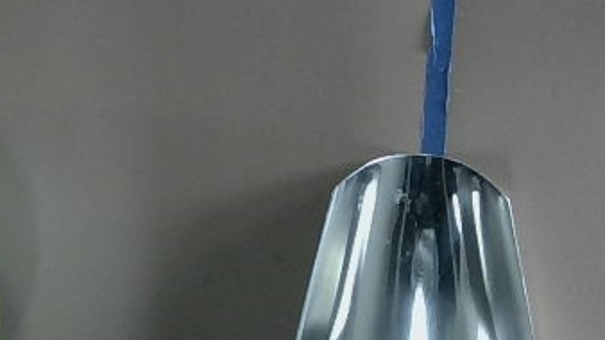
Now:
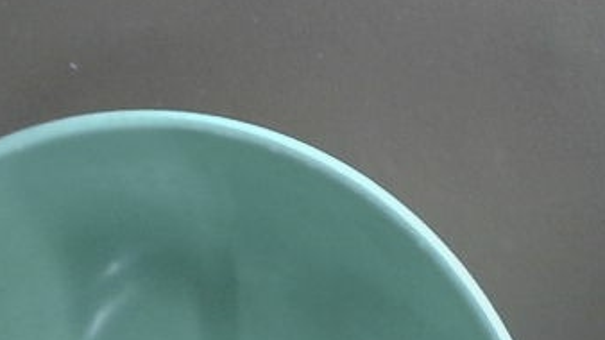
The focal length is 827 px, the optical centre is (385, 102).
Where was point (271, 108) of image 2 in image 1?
out of view
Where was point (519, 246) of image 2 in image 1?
[45, 228]
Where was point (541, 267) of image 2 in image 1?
[55, 240]
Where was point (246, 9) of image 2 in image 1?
out of view
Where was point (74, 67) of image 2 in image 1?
out of view
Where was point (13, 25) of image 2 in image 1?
out of view
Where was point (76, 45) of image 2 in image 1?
out of view
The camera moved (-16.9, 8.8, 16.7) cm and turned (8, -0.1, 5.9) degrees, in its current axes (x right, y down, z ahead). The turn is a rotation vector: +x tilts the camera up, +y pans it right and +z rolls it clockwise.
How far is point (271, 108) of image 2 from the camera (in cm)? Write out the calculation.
Match in image 1: out of view, so can't triangulate
Estimated depth ≈ 19.3 cm
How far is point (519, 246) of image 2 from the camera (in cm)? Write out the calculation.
Match in image 1: (45, 228)
Lens distortion: small
With the camera's turn undone = (45, 228) rotated by (-8, 0.1, -5.9) degrees = (56, 385)
Shift in x = 56 - 519 = -463 px
Pixels from centre = 56 - 385 = -329 px
Depth = (focal length × move right - pixels from centre × move ahead) / shift = (827 × (-16.9) - (-329) × 16.7) / (-463) = (-13976.3 - (-5494.3)) / (-463) = -8482 / (-463) = 18.3 cm
